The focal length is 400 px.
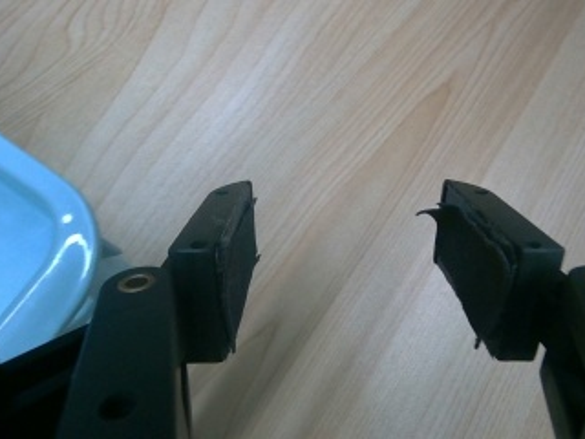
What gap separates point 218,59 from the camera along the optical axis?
0.19 m

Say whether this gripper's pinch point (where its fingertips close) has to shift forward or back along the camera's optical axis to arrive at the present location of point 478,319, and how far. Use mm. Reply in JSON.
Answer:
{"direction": "back", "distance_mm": 21}

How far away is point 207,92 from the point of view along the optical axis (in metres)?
0.19

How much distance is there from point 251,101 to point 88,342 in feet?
0.47

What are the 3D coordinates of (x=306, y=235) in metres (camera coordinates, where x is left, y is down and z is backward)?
(-0.006, 0.007, -0.167)

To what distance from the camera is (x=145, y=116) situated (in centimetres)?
18.0

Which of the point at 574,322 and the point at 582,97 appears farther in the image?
the point at 582,97

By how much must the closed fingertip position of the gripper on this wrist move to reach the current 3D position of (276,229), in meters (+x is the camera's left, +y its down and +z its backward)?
(0.019, 0.009, -0.060)

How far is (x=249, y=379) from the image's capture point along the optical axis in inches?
5.88

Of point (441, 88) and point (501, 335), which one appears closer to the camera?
point (501, 335)

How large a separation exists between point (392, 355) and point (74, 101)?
174 millimetres

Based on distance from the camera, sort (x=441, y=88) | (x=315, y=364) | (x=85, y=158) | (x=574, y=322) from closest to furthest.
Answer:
(x=574, y=322) < (x=315, y=364) < (x=85, y=158) < (x=441, y=88)

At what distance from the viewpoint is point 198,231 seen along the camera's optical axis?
0.09 meters

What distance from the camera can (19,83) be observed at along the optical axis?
183mm

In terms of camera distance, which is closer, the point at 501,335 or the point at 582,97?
the point at 501,335

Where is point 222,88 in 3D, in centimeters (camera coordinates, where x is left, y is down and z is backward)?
(3.2, -6.1, -18.7)

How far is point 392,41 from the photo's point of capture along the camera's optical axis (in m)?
0.20

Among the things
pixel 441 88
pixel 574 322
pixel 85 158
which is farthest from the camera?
pixel 441 88

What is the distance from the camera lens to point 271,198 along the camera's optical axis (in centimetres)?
17.1

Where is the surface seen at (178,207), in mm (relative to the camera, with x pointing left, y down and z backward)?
(47, -5, -168)

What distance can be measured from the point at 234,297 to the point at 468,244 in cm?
5.5

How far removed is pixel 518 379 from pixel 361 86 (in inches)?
5.76

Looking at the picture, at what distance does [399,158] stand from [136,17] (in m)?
0.14

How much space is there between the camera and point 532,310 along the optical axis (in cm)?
7.5

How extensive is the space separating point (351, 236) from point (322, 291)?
2.7cm

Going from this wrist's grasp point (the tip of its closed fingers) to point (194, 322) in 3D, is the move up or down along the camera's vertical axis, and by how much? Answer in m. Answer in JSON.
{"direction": "down", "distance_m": 0.026}

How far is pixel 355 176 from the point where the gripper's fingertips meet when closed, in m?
0.07
